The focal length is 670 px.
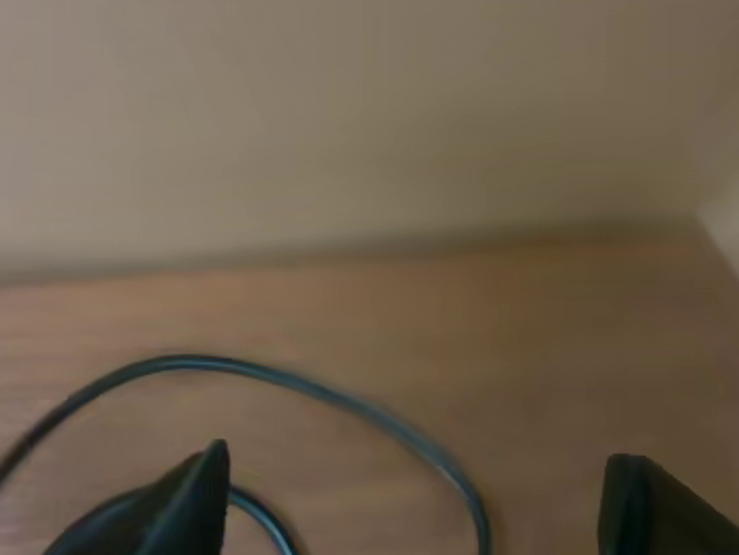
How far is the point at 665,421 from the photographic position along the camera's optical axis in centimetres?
33.3

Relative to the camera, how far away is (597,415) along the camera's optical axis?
32.5cm

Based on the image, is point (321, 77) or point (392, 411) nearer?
point (321, 77)

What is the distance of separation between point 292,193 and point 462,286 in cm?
11.4

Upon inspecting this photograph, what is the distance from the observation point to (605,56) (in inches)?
9.93

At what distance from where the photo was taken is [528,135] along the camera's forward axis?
28.2 centimetres

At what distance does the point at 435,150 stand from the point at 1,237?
6.66 inches

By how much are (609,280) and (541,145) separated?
0.13 metres

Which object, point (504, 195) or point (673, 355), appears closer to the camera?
point (504, 195)

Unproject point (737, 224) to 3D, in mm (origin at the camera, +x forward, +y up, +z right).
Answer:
(389, 32, 225)

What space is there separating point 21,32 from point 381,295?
0.19m

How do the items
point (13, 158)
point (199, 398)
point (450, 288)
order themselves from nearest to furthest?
point (13, 158), point (199, 398), point (450, 288)

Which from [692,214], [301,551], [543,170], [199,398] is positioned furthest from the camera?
[692,214]

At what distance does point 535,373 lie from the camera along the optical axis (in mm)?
331

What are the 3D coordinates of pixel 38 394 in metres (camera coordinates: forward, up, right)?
(0.269, -0.044, -0.125)

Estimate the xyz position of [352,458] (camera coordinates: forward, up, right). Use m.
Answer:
(0.284, -0.075, -0.006)

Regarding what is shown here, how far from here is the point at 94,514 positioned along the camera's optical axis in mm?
244

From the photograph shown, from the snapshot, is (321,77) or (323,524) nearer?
(321,77)

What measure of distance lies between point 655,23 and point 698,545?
0.752ft

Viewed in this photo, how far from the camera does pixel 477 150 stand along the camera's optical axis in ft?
0.92

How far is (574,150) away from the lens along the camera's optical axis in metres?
0.30

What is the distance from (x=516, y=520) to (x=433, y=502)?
37 millimetres

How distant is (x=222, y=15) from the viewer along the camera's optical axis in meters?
0.20
